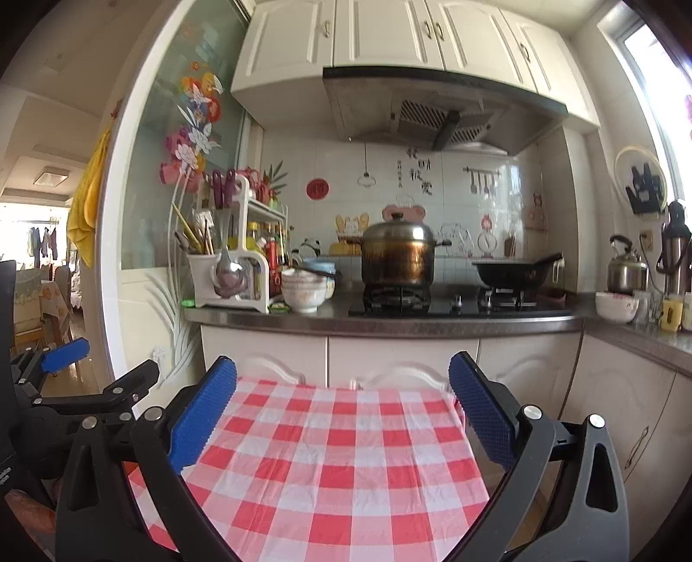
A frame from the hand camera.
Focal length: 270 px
- Could you tell me how far apart the spot at 177,93 and the checked tablecloth near 328,466 really are? No need to be exact. Reply in plain English.
- In the real scene, the spot at 177,93 and the checked tablecloth near 328,466 are separated by 1.06 meters, point to point.
- How far does the camera sit from the spot at 187,245? No need to be exact. Reply in plain English.
- The spot at 187,245 sits 0.61 meters from the camera.
- The checked tablecloth near 328,466 vs the spot at 489,87, which is nearer the lens? Reply in plain English.
- Looking at the checked tablecloth near 328,466 and the spot at 489,87, what sits nearer the lens is the checked tablecloth near 328,466.
- Who is nearer to the camera, the spot at 177,93 or the spot at 132,396? Reply in plain English.
- Out of the spot at 177,93 and the spot at 132,396, closest to the camera is the spot at 132,396.
